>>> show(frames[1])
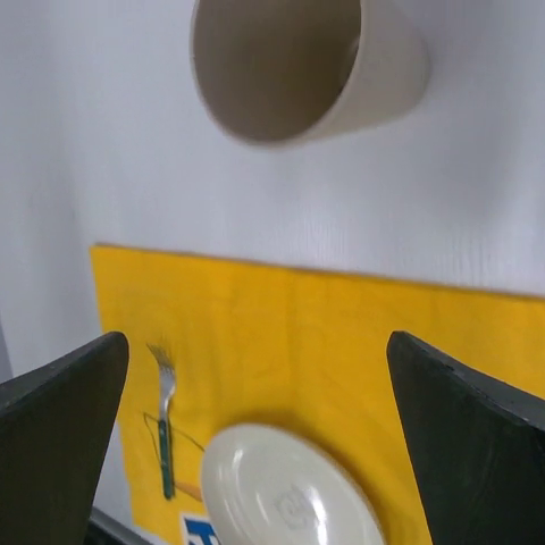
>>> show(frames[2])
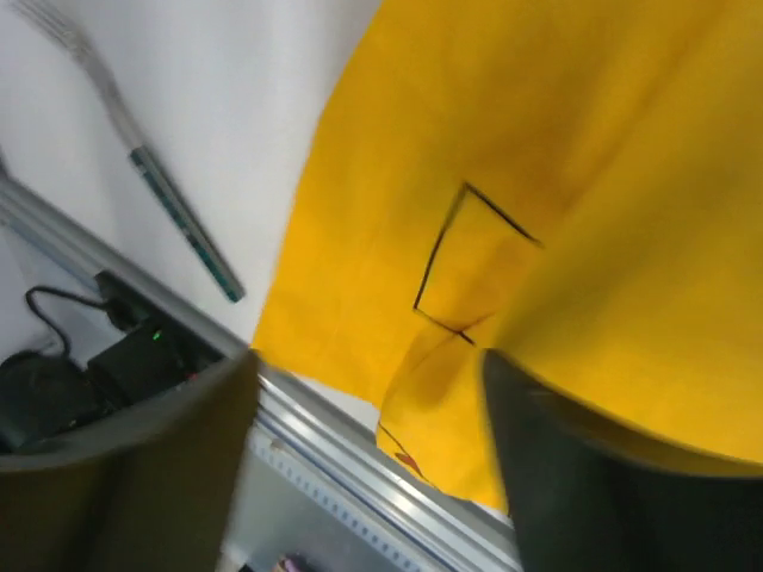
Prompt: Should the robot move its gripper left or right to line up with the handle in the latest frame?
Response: left

